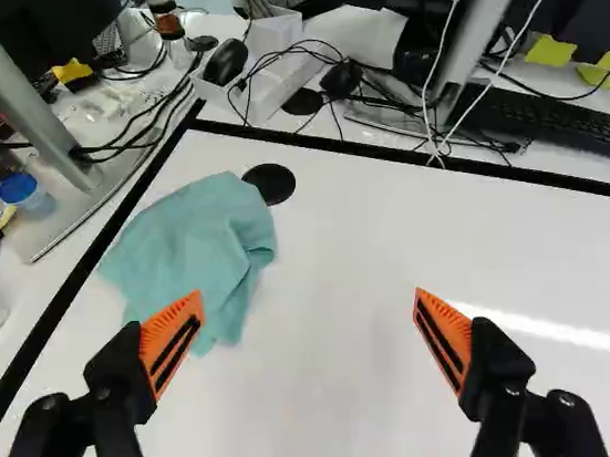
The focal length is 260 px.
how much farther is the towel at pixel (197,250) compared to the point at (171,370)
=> 0.175m
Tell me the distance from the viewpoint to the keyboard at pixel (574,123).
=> 0.466m
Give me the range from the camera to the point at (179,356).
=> 0.147m
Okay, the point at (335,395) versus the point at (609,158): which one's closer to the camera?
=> The point at (335,395)
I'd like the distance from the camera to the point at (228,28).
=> 0.793m
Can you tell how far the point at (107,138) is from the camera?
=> 0.545m
